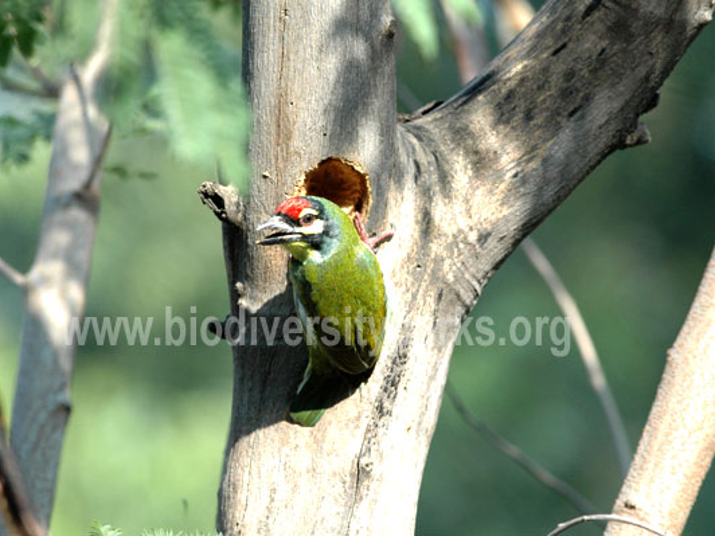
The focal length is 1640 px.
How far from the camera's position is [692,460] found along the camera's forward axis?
4.95 metres

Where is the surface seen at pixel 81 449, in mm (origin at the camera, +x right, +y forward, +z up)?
(-3486, 20660, -2290)

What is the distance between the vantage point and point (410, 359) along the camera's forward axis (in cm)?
503

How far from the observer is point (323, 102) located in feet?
15.6

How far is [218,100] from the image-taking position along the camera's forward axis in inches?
99.7

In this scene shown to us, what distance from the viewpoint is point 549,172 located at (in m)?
5.33

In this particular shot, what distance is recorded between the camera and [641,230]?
18558mm

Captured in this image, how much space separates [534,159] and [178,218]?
16793mm

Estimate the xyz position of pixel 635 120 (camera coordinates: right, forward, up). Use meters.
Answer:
(0.91, 5.38, 0.48)

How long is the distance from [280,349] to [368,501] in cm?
55

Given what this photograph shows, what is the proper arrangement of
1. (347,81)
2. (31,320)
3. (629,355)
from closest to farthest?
(347,81) < (31,320) < (629,355)

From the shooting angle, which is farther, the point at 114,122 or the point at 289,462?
the point at 289,462

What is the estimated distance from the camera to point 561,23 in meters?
5.19

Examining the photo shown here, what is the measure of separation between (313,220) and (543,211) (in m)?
0.84

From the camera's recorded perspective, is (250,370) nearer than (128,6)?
No

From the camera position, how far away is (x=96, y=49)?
8.51ft

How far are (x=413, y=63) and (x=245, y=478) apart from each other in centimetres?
1400

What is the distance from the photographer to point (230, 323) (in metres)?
5.06

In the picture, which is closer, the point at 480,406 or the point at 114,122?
the point at 114,122

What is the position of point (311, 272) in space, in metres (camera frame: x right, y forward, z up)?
(-0.14, 5.03, -0.01)

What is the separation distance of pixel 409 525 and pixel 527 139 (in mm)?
1300

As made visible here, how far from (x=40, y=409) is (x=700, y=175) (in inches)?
491

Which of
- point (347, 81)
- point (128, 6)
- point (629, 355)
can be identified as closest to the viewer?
point (128, 6)
